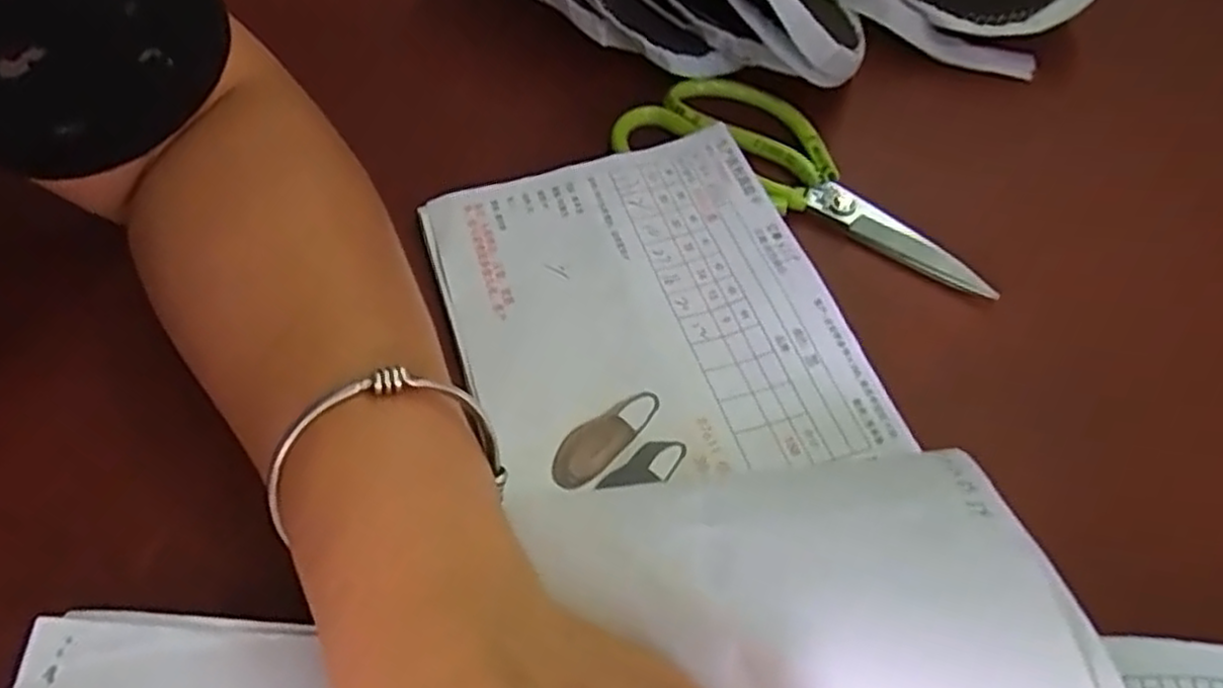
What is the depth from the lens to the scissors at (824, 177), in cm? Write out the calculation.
Opposite edges: (609, 138), (998, 297)
True span across the line of sight ~ 20.0 cm
Span in the image = sqrt((998 - 609)**2 + (297 - 138)**2) = 420 px
Focal length ~ 760 px
Depth = focal length * true span / span in the image = 760 * 20.0 / 420 = 36.2 cm
